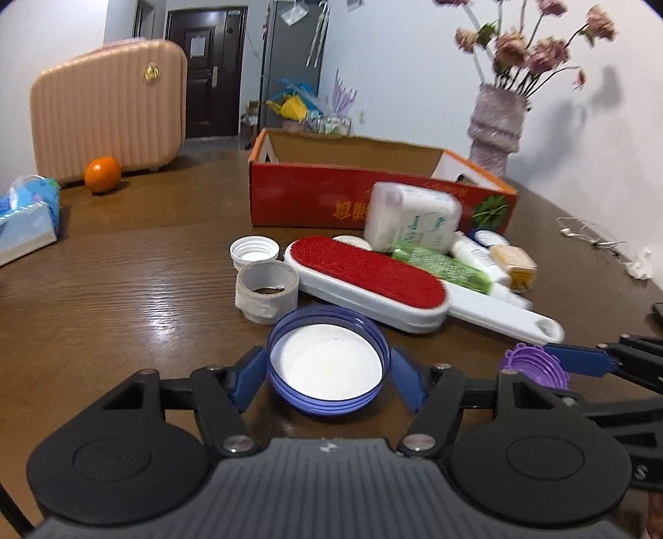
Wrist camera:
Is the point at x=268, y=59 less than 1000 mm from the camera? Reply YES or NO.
NO
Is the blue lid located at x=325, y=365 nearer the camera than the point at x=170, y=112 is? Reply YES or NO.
YES
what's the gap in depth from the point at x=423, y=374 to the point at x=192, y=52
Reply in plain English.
I'd say 3181 mm.
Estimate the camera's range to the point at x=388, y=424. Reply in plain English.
It's about 156 mm away.
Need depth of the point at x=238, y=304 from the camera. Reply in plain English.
208 mm or so.
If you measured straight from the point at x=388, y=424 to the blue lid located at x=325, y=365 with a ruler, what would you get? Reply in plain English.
Roughly 50 mm in a straight line.
